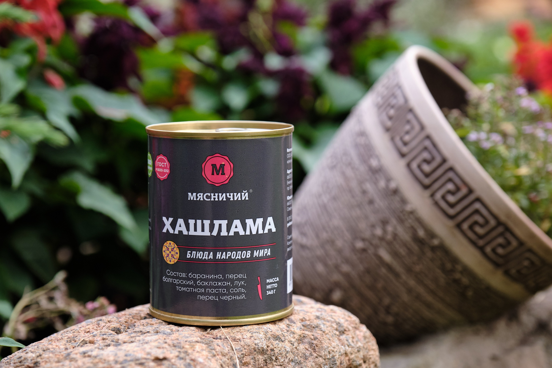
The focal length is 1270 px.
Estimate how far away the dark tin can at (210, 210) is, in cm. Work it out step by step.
Opposite edges: (219, 120), (219, 325)
True span ~ 10.7 cm
Span in pixels = 325 - 120 = 205 px
Depth = focal length * true span / span in pixels = 1270 * 10.7 / 205 = 66.3 cm
